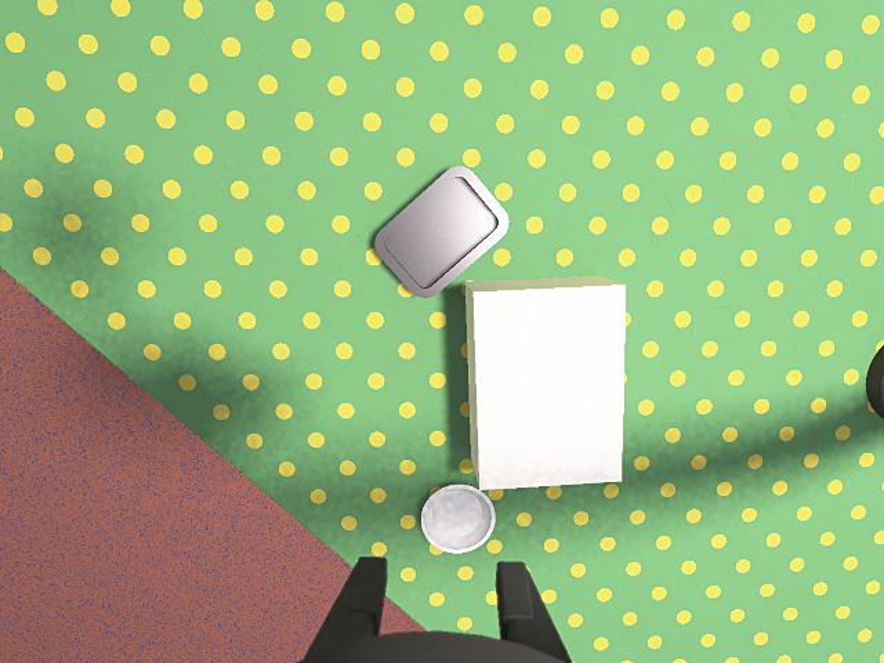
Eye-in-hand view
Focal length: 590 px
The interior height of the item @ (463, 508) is 9 mm.
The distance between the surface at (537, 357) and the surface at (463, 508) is 171 mm.
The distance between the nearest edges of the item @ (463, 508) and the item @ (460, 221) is 162 mm.
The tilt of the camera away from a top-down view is 12 deg.
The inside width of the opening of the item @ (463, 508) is 57 mm.
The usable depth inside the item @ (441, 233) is 10 mm.
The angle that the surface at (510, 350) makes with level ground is 0 deg.
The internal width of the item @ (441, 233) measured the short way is 51 mm.
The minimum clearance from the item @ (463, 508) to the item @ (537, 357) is 22 mm.
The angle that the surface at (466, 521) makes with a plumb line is 90 deg.
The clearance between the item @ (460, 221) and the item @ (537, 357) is 10 mm.
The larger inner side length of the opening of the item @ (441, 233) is 80 mm.
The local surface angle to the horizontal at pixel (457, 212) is 0 deg.
